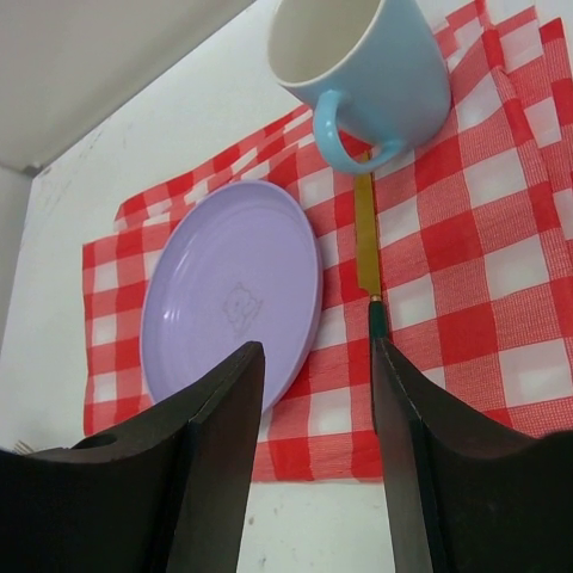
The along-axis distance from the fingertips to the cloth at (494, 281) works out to 84 millimeters.
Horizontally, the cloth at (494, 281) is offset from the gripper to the right.
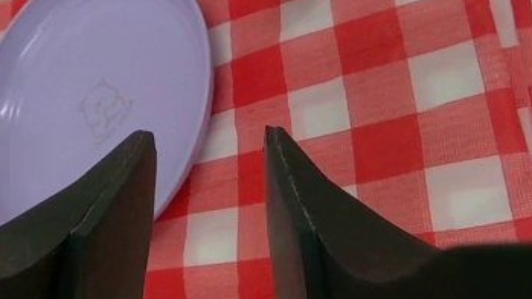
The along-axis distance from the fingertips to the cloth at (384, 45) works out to 119 millimeters.
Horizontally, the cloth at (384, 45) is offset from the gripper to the right.
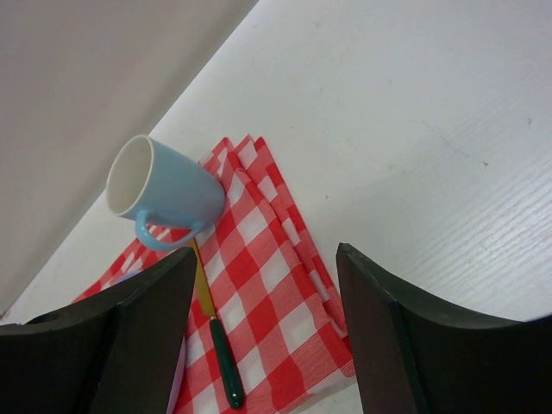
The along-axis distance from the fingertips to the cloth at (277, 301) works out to 45 millimeters.
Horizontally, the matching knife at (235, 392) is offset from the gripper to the left.
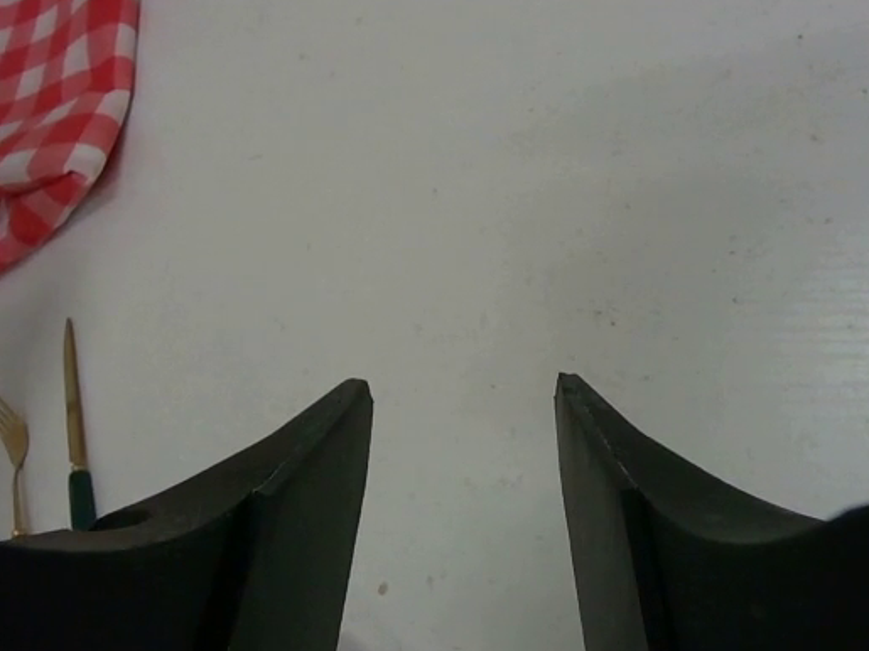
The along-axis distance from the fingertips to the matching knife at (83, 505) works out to 82 millimeters.
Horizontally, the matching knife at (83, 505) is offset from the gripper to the left.
